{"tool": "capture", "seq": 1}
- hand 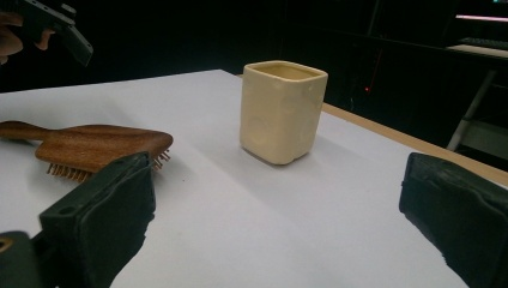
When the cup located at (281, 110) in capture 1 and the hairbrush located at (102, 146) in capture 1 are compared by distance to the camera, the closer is the hairbrush.
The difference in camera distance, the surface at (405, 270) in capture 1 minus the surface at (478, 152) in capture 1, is -1.230 meters.
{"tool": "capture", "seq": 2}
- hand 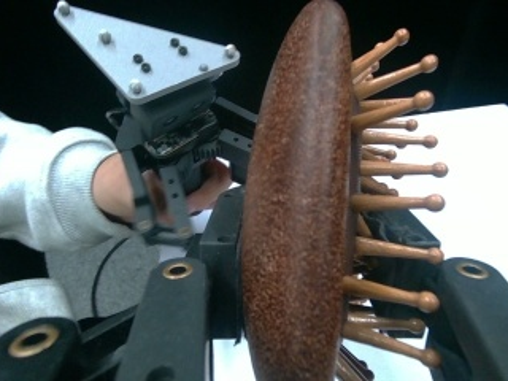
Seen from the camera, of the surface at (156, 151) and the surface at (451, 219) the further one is the surface at (451, 219).
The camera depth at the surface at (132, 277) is 1.313 meters.
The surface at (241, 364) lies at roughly 0.244 meters from the camera.
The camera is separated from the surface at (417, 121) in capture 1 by 1.534 meters.
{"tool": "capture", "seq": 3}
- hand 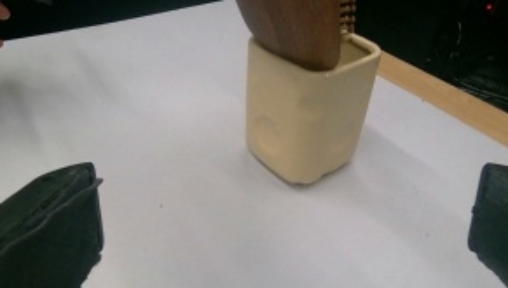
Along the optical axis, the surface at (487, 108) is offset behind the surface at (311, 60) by 0.214 meters.
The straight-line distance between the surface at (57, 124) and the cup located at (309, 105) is 0.262 meters.
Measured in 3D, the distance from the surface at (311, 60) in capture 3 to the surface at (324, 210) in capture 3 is 0.121 meters.
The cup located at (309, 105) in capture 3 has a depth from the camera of 0.266 meters.
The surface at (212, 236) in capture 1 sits 0.221 meters from the camera.
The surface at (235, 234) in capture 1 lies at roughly 0.224 meters from the camera.
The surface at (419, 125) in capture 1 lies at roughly 1.552 meters from the camera.
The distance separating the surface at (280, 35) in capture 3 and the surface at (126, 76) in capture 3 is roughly 0.273 meters.
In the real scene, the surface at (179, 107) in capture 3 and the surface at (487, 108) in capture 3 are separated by 0.372 meters, point to point.
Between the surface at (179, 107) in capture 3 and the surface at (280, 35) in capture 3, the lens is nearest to the surface at (280, 35) in capture 3.
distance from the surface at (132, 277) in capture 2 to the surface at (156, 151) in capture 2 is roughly 1.222 meters
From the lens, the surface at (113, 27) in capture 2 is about 0.182 meters away.
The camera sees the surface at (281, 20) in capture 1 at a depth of 1.418 meters.
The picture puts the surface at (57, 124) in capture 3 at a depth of 0.378 meters.
